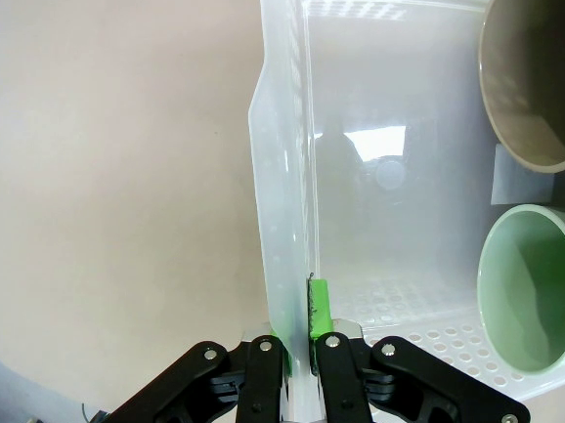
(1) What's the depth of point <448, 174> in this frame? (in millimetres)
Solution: 200 millimetres
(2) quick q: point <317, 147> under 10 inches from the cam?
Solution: yes
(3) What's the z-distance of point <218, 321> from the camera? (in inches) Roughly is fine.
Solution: 10 inches
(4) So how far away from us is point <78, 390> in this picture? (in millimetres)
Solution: 336 millimetres
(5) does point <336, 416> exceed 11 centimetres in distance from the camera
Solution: no
